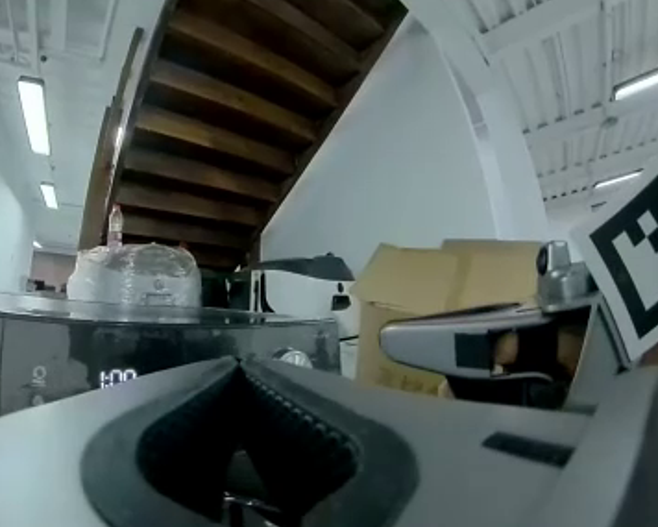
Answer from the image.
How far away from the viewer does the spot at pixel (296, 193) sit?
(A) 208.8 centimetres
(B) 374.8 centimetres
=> (A) 208.8 centimetres
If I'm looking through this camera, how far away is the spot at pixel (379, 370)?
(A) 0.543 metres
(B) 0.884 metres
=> (B) 0.884 metres
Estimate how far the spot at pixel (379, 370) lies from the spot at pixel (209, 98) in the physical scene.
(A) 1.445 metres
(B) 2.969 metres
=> (A) 1.445 metres
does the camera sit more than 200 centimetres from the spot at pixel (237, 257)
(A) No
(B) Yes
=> (B) Yes
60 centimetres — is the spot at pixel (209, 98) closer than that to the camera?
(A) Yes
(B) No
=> (B) No
